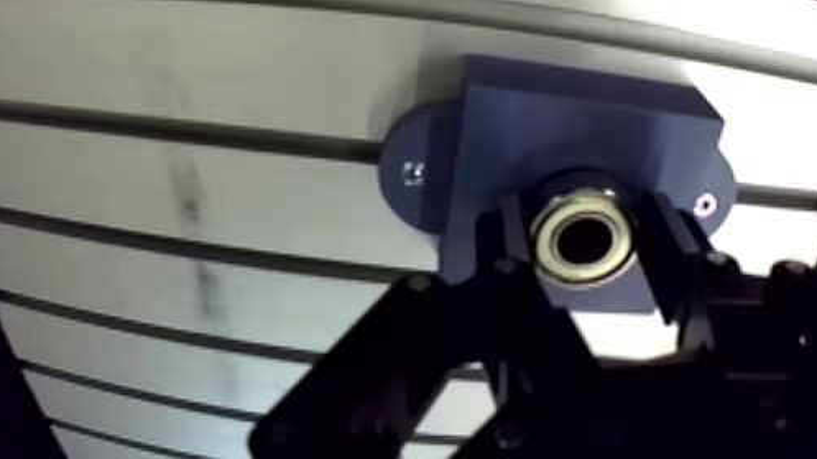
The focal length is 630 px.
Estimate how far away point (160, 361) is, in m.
0.250
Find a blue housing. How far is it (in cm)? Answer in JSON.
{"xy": [569, 129], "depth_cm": 17.0}
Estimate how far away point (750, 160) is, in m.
0.206
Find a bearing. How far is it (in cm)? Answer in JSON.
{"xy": [579, 241], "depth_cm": 17.7}
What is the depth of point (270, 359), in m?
0.248
